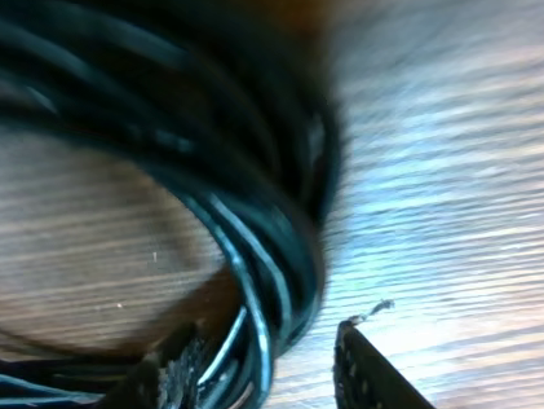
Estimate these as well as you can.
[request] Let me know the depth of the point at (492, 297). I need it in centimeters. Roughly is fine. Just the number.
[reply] 11
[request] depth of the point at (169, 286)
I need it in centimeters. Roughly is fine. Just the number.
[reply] 10
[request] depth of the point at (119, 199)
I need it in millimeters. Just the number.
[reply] 84
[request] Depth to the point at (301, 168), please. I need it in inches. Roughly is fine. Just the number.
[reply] 3
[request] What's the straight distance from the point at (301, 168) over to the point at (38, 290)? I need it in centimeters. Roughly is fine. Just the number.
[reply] 7
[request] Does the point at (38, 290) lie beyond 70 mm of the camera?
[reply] Yep
